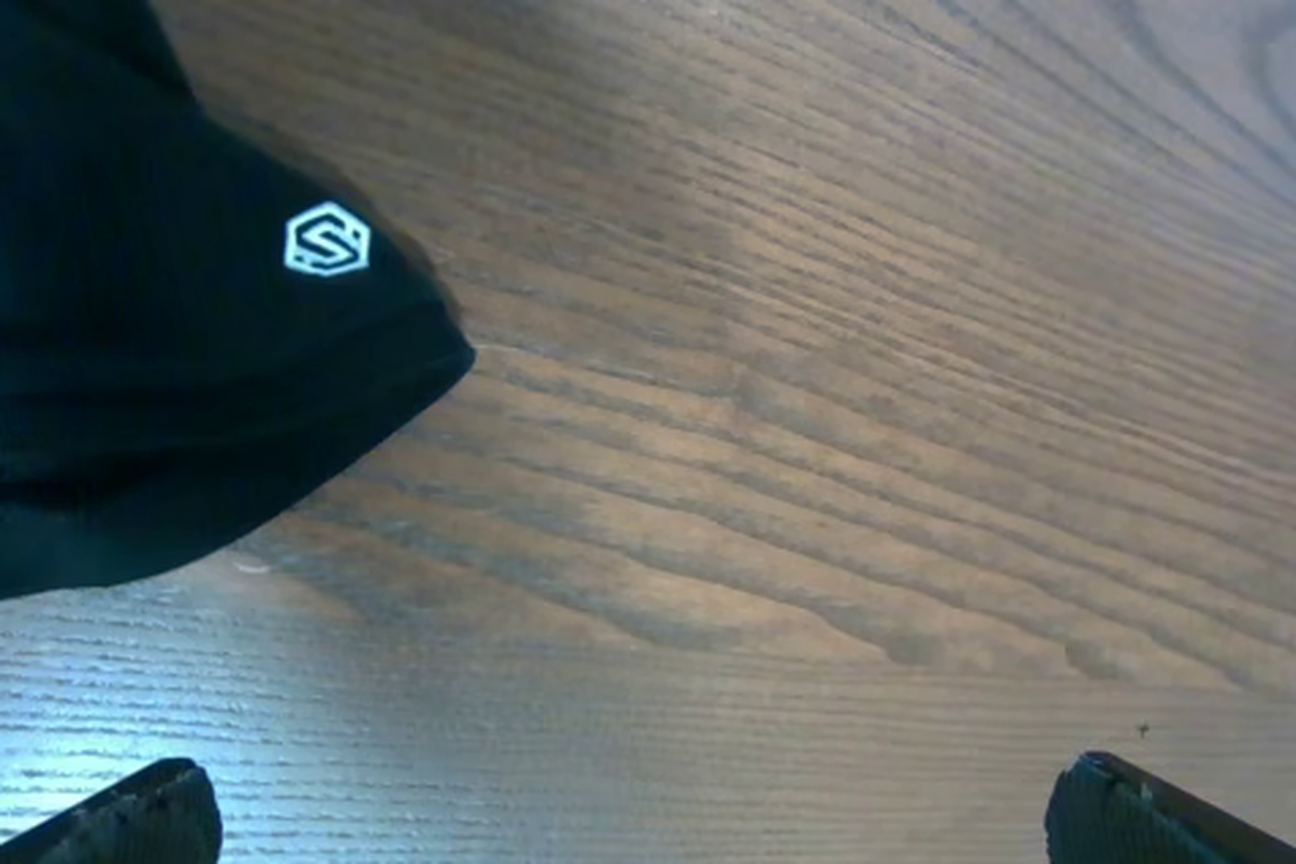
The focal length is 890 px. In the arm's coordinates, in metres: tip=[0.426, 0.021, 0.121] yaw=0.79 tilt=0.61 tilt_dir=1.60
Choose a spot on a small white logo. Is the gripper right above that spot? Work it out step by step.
Small white logo: at (324, 232)
Going straight down, the gripper lands at: (400, 614)
Gap right in the picture ~ -0.019 m
Gap up in the picture ~ 0.086 m
Picture right, in the arm's axes = (cos(yaw), sin(yaw)) = (cos(0.79), sin(0.79)) = (0.704, 0.710)
Picture up, in the arm's axes = (-sin(yaw), cos(yaw)) = (-0.710, 0.704)
Move = gap right * picture right + gap up * picture up = -0.019 * (0.704, 0.710) + 0.086 * (-0.710, 0.704) = (-0.074, 0.047) m
Target = tip + move = (0.426, 0.021) + (-0.074, 0.047) = (0.352, 0.068) m
Distance to move = sqrt((-0.074)**2 + 0.047**2) = 0.088 m
Lined up (within 0.02 m)? 0.088 >= 0.02, so no
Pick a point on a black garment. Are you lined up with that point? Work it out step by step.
Black garment: at (145, 381)
Going straight down, the gripper lands at: (400, 614)
Gap right in the picture ~ -0.053 m
Gap up in the picture ~ 0.052 m
Picture right, in the arm's axes = (cos(yaw), sin(yaw)) = (cos(0.79), sin(0.79)) = (0.704, 0.710)
Picture up, in the arm's axes = (-sin(yaw), cos(yaw)) = (-0.710, 0.704)
Move = gap right * picture right + gap up * picture up = -0.053 * (0.704, 0.710) + 0.052 * (-0.710, 0.704) = (-0.074, -0.001) m
Target = tip + move = (0.426, 0.021) + (-0.074, -0.001) = (0.352, 0.020) m
Distance to move = sqrt((-0.074)**2 + (-0.001)**2) = 0.074 m
Lined up (within 0.02 m)? 0.074 >= 0.02, so no
